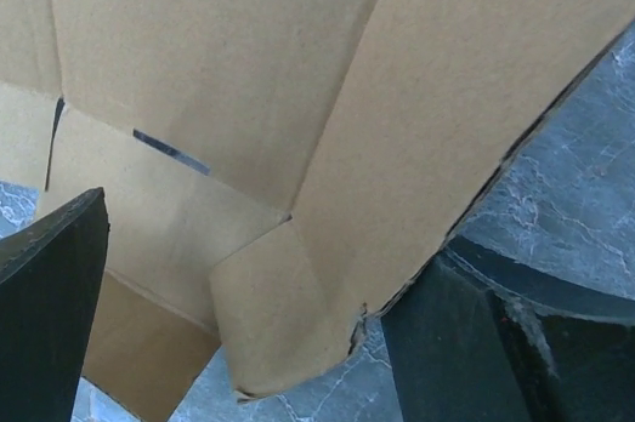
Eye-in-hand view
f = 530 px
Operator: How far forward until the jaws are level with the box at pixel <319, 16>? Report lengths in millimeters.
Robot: 7 mm in the pointing direction.
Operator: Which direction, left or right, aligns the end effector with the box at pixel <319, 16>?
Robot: The answer is right.
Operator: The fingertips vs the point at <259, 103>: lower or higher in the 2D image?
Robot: In the 2D image, the fingertips appear lower than the point at <259, 103>.
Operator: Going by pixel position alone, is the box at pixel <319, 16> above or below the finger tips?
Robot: The box at pixel <319, 16> appears above the finger tips in the photo.
